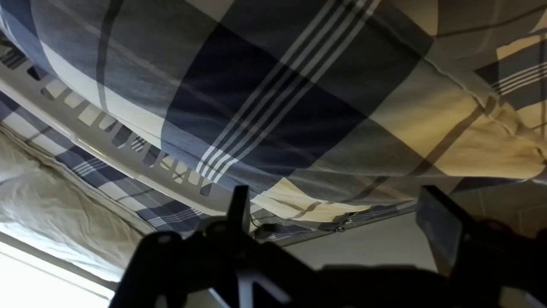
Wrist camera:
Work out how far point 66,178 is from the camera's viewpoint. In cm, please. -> 89.7 cm.
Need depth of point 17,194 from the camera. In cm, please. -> 85.7 cm.
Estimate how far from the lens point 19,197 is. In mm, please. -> 863 mm.
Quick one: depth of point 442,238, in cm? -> 13.6 cm.
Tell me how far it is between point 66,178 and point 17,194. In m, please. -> 0.119 m.
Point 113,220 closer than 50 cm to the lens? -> No.
